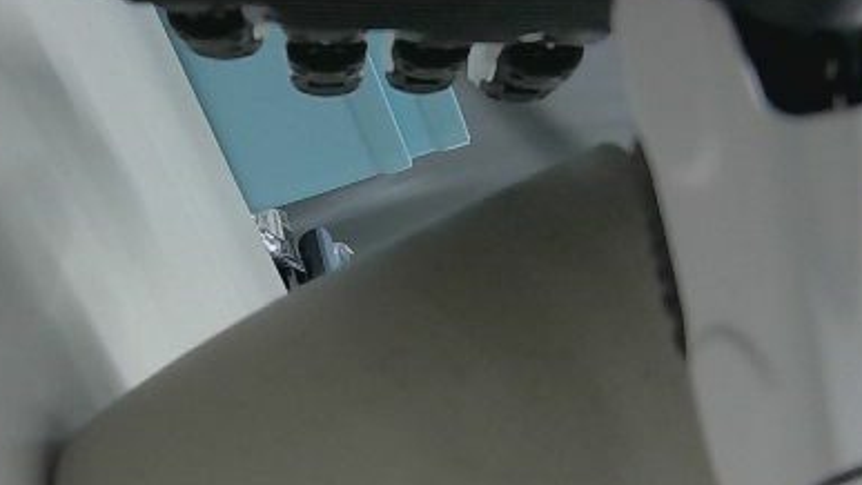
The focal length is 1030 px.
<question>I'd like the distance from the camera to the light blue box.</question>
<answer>529 mm</answer>
